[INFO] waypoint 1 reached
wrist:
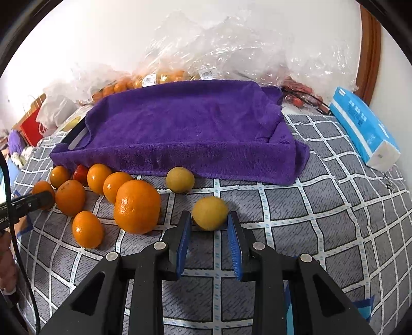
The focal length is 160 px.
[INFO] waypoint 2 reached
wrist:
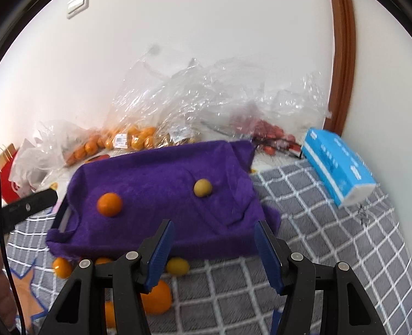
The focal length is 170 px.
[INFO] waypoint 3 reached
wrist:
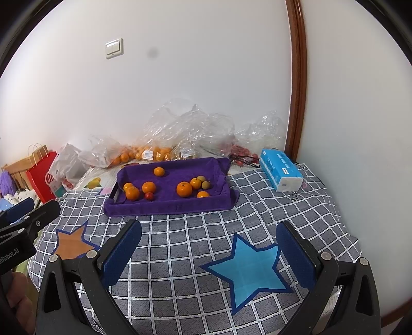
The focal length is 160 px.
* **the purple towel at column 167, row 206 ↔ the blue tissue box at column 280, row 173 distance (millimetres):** 311
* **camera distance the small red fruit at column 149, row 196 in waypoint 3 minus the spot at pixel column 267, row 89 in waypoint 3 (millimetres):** -174
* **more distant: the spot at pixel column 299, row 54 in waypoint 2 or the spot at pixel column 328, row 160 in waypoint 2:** spot at pixel column 299, row 54 in waypoint 2
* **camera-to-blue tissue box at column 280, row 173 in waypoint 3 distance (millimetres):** 410
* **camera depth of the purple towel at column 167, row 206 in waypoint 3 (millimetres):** 369
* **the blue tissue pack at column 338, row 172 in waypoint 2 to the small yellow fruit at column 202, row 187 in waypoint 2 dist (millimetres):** 220
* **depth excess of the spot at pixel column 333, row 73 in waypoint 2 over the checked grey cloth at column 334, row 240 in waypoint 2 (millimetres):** 201
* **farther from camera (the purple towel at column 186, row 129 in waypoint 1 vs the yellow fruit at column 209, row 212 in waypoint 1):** purple towel
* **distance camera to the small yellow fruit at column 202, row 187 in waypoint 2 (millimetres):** 247
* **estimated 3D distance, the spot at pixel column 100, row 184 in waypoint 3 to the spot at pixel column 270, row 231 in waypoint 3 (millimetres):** 572
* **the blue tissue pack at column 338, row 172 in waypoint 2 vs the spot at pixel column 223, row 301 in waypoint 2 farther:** blue tissue pack at column 338, row 172 in waypoint 2
